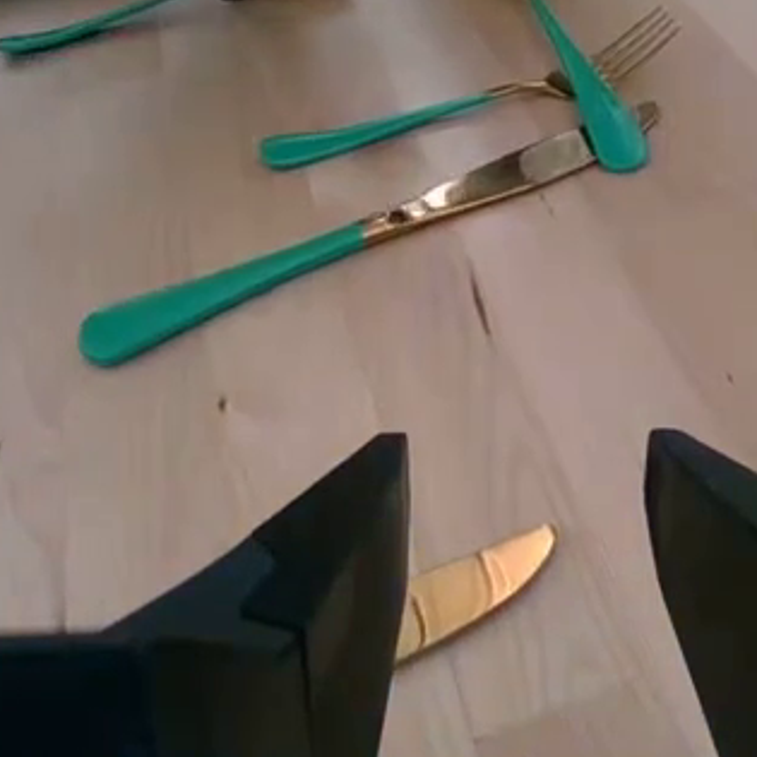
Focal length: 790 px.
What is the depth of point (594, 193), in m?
0.285
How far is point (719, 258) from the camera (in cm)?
26.3
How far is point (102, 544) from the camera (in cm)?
21.8
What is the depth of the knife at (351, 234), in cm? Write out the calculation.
True size ≈ 19.5 cm
Edges: (80, 349), (585, 137)
Apparent size = √((585 - 80)² + (349 - 137)²) = 548 px
Distance = focal length × true size / apparent size = 790 × 19.5 / 548 = 28.1 cm
